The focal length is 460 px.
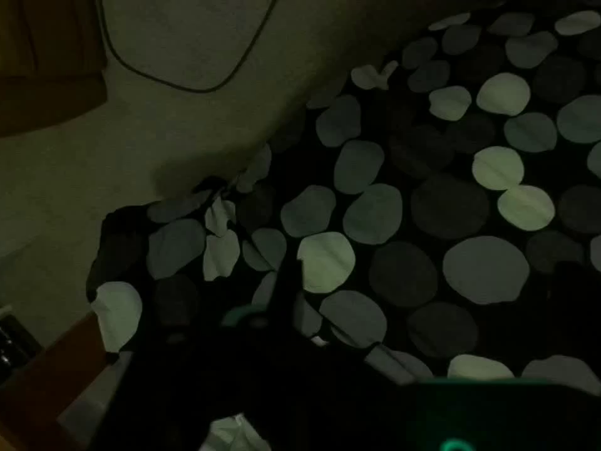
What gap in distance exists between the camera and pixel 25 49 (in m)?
1.08

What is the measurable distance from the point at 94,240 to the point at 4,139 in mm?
399

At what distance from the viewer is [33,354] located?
5.841 feet

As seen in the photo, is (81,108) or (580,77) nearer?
(580,77)

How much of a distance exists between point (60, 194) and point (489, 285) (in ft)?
4.68

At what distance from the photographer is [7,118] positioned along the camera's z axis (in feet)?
3.64

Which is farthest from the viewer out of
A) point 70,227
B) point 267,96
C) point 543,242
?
point 70,227

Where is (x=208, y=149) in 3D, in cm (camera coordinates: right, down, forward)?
(-25.8, -21.7, 133.6)

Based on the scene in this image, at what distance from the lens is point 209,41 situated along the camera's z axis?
3.994ft

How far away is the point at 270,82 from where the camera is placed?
1213 millimetres

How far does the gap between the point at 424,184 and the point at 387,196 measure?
4.6 centimetres

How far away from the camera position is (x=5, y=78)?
1084 millimetres

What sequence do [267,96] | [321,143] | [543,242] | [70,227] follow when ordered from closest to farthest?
[543,242]
[321,143]
[267,96]
[70,227]

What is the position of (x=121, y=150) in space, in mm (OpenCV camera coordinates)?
(-526, -223, 1410)

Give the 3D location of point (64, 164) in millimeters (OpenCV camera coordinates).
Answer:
(-718, -187, 1480)

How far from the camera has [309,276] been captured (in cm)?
56.8

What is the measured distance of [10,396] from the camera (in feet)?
1.91

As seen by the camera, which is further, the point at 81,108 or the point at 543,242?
the point at 81,108

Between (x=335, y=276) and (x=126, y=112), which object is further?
(x=126, y=112)

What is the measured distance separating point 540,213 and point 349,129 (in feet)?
0.88

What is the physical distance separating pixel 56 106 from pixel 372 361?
1.08 meters

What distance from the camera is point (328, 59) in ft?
3.75

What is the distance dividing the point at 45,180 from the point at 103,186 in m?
0.20
